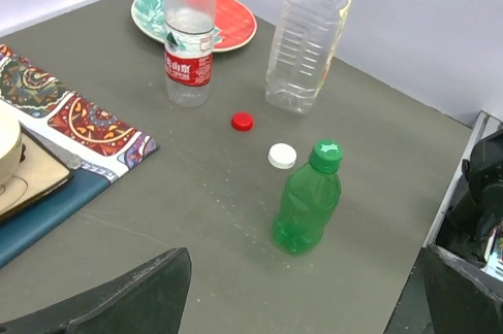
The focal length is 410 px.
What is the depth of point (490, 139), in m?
0.500
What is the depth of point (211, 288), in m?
0.447
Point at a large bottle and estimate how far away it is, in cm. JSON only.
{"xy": [318, 0], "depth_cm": 49.1}
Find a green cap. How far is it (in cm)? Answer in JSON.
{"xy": [324, 158], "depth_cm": 38.3}
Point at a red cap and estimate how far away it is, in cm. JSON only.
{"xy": [242, 121], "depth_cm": 60.5}
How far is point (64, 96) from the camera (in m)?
0.554
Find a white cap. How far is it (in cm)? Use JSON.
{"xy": [281, 153], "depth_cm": 58.4}
